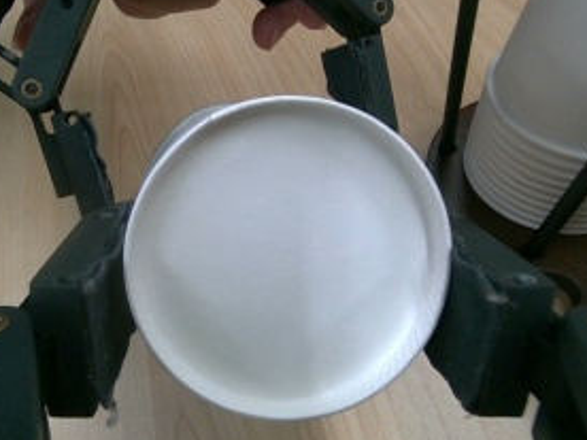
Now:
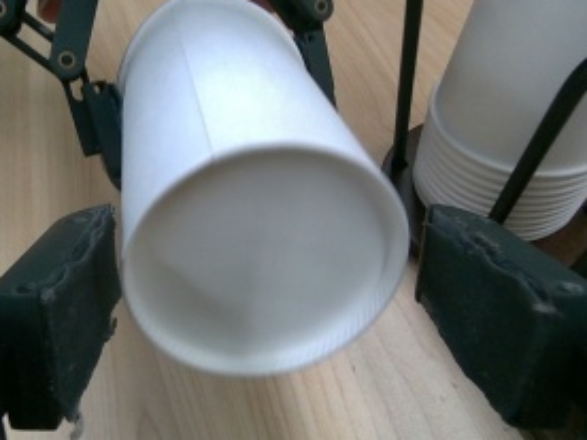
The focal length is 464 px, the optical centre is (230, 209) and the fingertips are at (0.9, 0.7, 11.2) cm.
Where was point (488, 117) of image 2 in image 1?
[556, 98]
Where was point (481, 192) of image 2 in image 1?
[542, 179]
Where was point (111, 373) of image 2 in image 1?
[146, 371]
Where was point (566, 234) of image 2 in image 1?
out of view
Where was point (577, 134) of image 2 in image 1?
out of view
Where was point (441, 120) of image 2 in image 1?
[498, 97]
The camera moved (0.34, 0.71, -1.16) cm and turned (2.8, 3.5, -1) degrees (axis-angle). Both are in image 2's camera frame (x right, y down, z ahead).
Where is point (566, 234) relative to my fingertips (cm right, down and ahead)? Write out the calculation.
Same point in image 1: out of view, so can't triangulate
Estimated depth: about 21.2 cm
Right of the camera: about 15.5 cm
Down from the camera: about 1.2 cm
From the fingertips = (right, down, depth) - fingertips = (15.5, 1.2, 21.2) - (0.9, 0.7, 11.2) = (14.6, 0.5, 10.0) cm
Would closing now pinch that exact spot? no
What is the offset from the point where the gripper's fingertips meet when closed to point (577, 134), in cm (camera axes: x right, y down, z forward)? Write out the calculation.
Same point in image 1: out of view, so can't triangulate
Estimated depth: about 16.2 cm
Right of the camera = (x - centre x) * depth / focal length = (577 - 230) * 16.2 / 464 = 12.1 cm
Down from the camera = (y - centre y) * depth / focal length = (134 - 209) * 16.2 / 464 = -2.6 cm
From the fingertips = (right, down, depth) - fingertips = (12.1, -2.6, 16.2) - (0.9, 0.7, 11.2) = (11.2, -3.3, 5.0) cm
Would closing now pinch that exact spot? no
